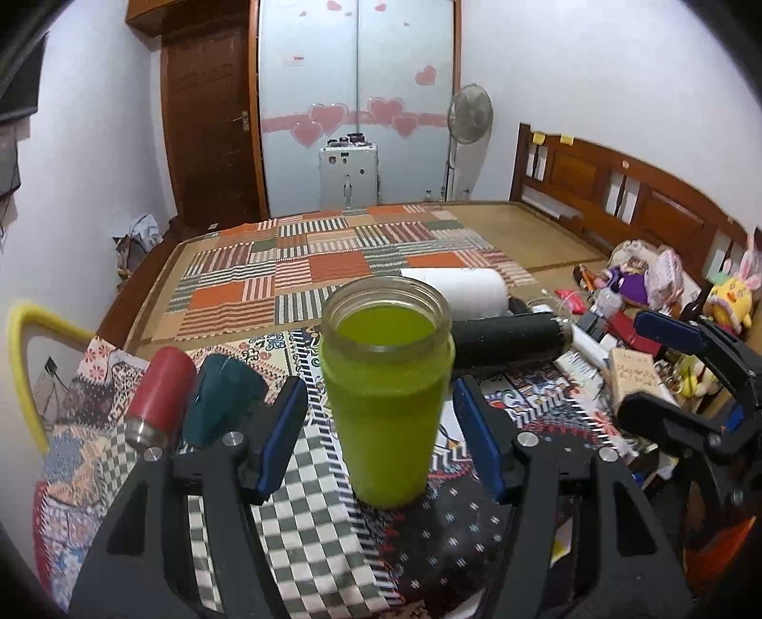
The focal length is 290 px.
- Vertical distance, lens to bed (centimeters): 24.7
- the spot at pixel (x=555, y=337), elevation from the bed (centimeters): 5.2
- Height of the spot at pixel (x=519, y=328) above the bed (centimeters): 6.1
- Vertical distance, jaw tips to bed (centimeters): 14.4
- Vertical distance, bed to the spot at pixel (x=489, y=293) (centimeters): 7.4
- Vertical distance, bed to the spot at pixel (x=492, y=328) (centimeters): 6.3
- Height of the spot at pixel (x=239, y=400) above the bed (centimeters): 5.1
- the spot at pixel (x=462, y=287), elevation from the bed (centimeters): 7.9
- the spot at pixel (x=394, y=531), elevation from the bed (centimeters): 0.0
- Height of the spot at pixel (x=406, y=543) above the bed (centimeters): 0.0
